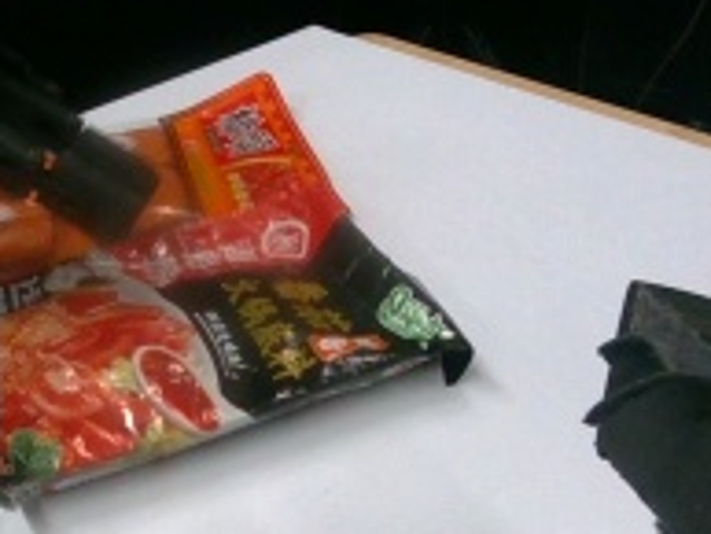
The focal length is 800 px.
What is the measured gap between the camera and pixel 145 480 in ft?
1.022

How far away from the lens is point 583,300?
393 mm

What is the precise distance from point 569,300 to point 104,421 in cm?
22.2

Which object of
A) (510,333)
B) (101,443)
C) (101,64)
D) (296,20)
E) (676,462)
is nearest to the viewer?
(676,462)

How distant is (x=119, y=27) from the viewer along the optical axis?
1263mm

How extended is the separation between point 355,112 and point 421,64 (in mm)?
91

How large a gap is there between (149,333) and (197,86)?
356mm

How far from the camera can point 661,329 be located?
95 millimetres

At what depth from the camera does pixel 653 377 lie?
96mm

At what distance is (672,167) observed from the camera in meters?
0.484

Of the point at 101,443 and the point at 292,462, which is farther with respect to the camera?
the point at 292,462

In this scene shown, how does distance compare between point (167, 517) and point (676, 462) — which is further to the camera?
point (167, 517)

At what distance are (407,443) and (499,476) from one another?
1.45 inches

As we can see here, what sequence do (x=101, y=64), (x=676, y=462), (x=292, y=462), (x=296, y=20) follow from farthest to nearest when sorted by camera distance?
(x=296, y=20) > (x=101, y=64) > (x=292, y=462) > (x=676, y=462)

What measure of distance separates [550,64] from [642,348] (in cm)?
159.1

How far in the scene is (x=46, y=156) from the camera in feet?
1.026

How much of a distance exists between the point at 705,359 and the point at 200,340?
26.7 cm

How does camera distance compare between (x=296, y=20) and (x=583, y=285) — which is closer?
(x=583, y=285)

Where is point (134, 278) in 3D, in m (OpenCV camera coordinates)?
(-0.107, 0.005, 0.376)

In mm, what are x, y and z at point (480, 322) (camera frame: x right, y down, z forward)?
(56, 26, 384)

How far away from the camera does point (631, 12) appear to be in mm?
1540

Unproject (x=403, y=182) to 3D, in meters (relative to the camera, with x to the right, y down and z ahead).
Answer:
(0.026, -0.051, 0.494)

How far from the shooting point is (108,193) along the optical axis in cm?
32.1
